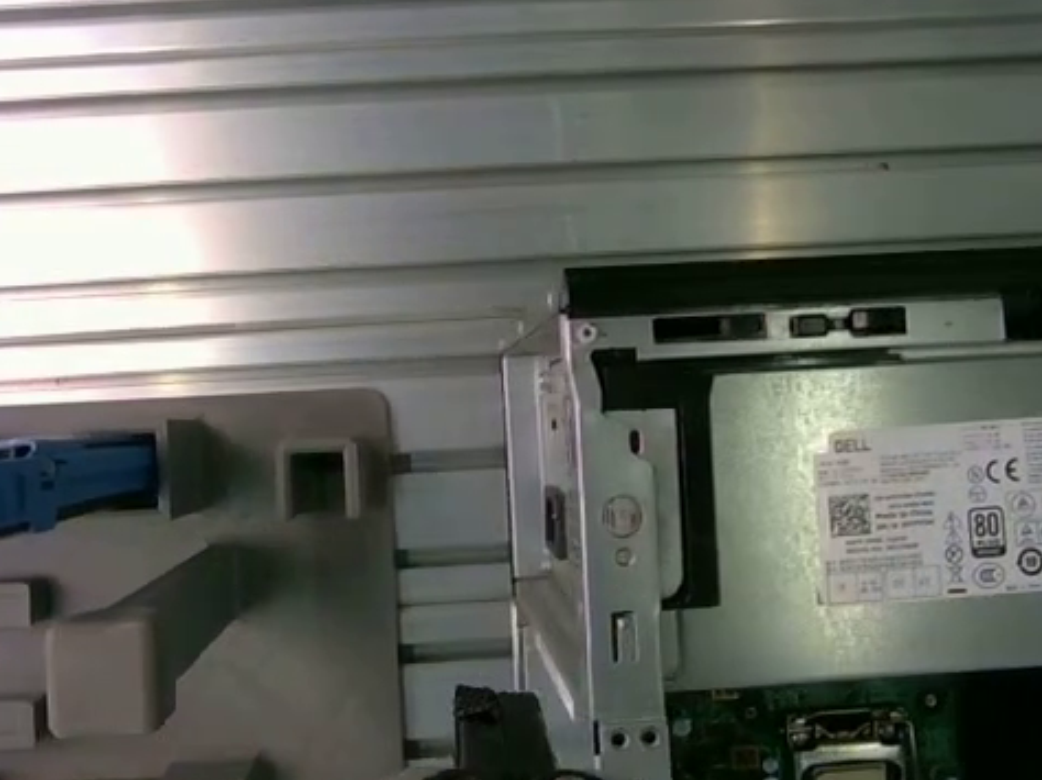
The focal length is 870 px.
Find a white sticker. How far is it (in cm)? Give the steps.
Pixel: (981, 506)
Opposite edges: (965, 425), (976, 594)
Size in the image = √((976 − 965)² + (594 − 425)²) = 169 px
Actual size ≈ 4.1 cm
Depth = focal length × actual size ÷ size in the image = 870 × 4.1 ÷ 169 = 21.1 cm
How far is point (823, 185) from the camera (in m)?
0.374
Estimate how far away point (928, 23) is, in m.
0.378
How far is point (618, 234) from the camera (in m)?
0.371
